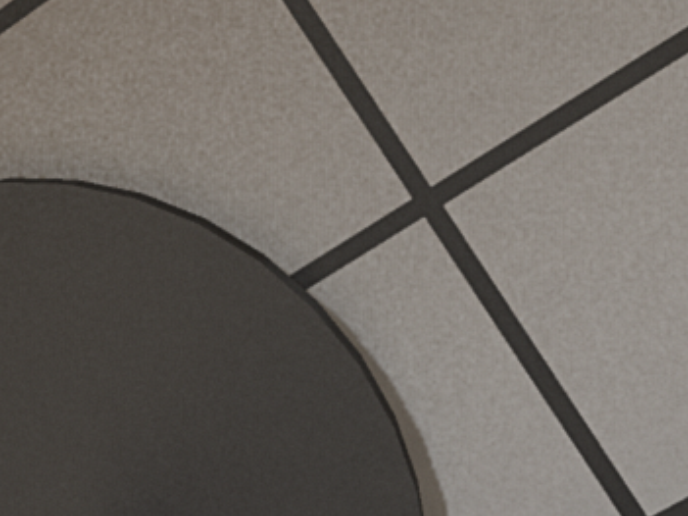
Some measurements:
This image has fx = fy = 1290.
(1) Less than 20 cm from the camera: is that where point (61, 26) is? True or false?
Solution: true
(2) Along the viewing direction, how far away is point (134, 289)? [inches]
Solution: 5.4 in from the camera.
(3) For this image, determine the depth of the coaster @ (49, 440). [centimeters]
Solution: Maybe 14.2 cm.
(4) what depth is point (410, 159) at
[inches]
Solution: About 5.4 in from the camera.
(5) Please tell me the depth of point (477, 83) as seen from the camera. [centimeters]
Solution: I'd estimate 13.5 cm.
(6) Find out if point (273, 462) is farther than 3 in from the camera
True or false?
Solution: true
